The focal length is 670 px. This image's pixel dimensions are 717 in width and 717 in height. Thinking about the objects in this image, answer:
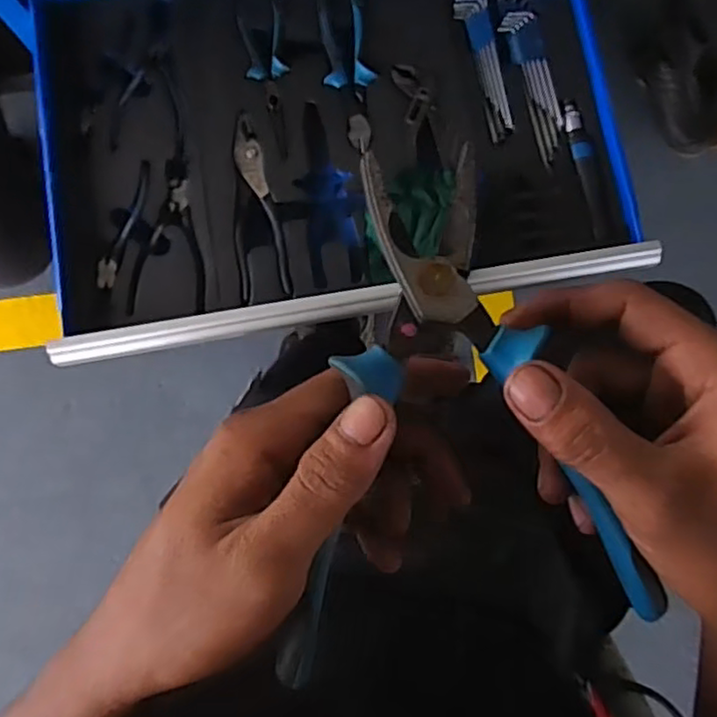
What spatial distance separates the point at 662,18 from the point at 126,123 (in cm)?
112.9

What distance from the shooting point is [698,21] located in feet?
4.018

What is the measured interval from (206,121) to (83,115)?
5.52 inches

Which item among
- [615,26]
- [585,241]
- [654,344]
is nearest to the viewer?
[654,344]

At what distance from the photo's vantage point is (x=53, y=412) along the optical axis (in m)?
1.405

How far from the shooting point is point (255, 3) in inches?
29.06

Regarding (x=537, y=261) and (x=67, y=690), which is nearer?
(x=67, y=690)

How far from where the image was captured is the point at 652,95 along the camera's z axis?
1428mm

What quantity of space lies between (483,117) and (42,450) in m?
1.133

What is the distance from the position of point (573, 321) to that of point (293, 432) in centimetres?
11.6

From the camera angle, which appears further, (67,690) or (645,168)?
(645,168)

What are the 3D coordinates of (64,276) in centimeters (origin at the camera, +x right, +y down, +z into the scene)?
(-28.9, -8.4, 68.3)

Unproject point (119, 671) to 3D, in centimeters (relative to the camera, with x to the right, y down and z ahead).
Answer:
(-8.0, 10.5, 23.8)

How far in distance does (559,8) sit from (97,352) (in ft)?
2.035

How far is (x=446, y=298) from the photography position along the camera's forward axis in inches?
9.44

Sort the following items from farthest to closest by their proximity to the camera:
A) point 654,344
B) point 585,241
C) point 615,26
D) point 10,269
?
point 615,26, point 10,269, point 585,241, point 654,344

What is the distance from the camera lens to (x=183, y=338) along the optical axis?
0.636m

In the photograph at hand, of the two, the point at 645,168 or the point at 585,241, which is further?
the point at 645,168

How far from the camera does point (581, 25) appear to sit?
0.735 metres

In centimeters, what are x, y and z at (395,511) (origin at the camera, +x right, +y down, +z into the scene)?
(1.6, 6.2, 27.7)

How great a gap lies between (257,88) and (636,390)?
601 mm

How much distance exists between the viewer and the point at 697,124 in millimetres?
1404

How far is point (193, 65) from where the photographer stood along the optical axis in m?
0.731
